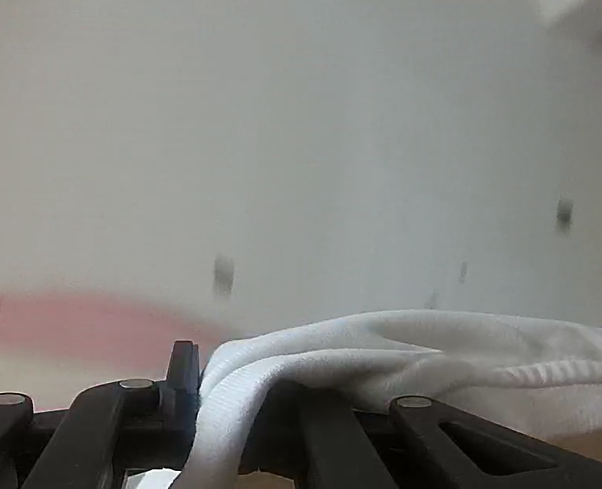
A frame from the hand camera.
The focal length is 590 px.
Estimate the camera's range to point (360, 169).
Roughly 64.1 inches
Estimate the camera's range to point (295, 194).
Roughly 61.5 inches
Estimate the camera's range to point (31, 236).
Roughly 52.3 inches
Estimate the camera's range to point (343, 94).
Roughly 64.8 inches
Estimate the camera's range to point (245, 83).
Roughly 61.3 inches
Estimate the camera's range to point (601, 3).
Roughly 69.3 inches
